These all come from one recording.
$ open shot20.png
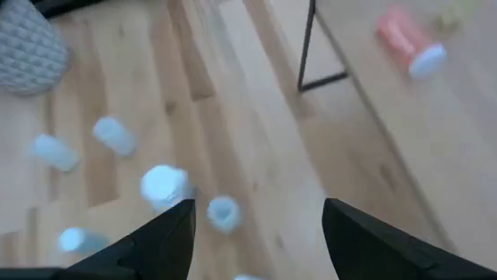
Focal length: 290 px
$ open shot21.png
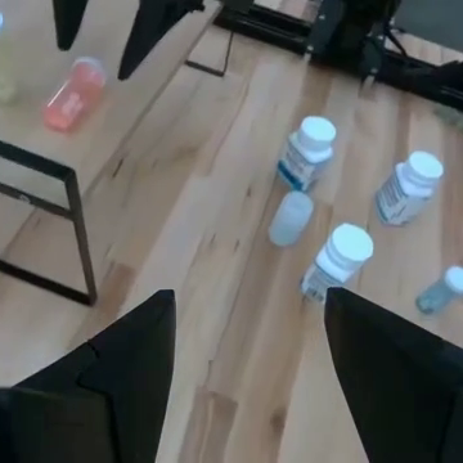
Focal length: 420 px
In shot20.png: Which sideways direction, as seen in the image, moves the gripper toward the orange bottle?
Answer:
Right.
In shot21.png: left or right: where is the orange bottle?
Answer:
Left.
